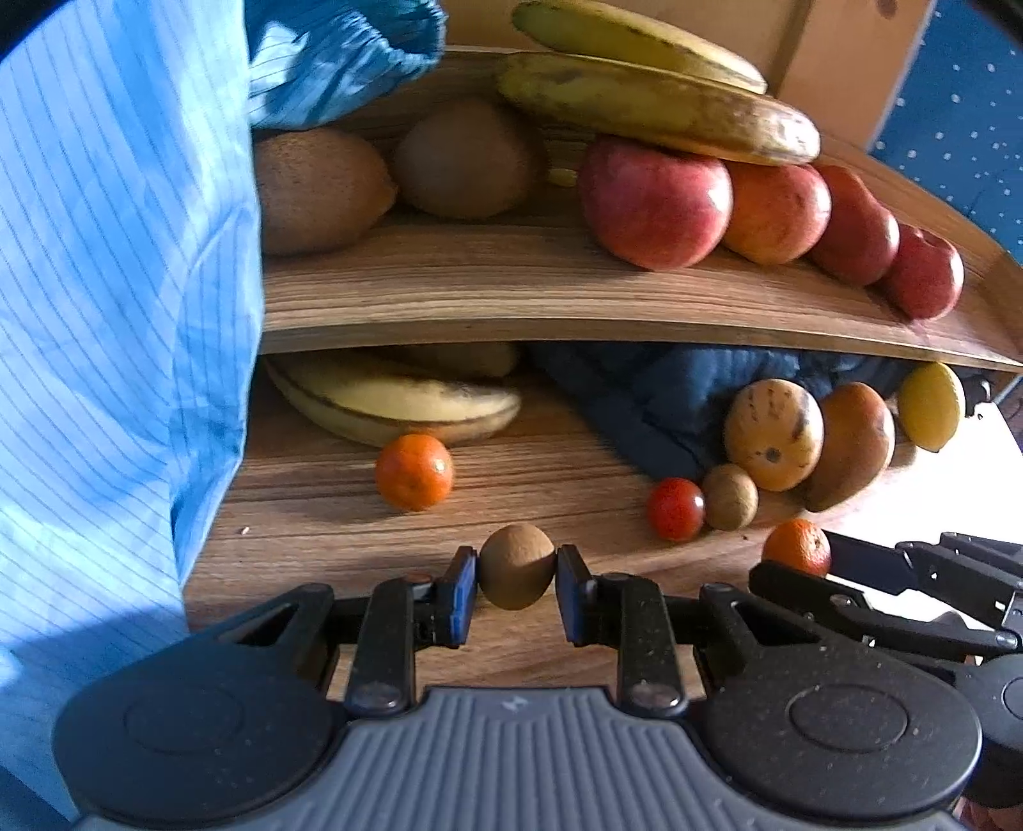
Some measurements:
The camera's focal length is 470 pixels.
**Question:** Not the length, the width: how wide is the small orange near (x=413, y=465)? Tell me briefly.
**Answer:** Maybe 1.2 in.

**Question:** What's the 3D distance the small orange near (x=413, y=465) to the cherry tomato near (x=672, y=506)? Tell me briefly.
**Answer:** About 4.1 in.

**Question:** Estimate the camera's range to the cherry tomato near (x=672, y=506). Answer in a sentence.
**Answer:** It's about 7.2 in away.

